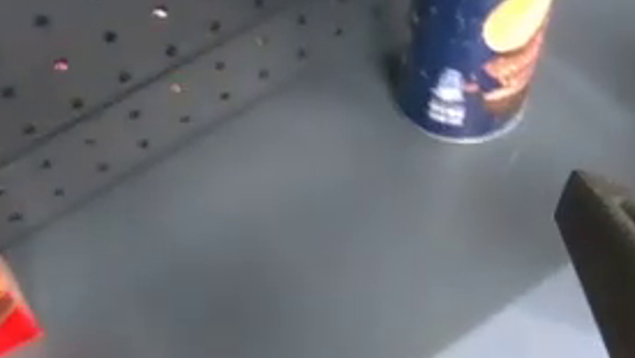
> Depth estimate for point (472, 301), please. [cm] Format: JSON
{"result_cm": 35.1}
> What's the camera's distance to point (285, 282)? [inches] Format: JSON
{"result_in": 13.9}
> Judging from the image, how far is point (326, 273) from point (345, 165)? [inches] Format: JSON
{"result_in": 2.5}
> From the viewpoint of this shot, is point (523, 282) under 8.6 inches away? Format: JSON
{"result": false}
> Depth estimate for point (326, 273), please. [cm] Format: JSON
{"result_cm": 35.7}
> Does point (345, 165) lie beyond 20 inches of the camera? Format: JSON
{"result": false}
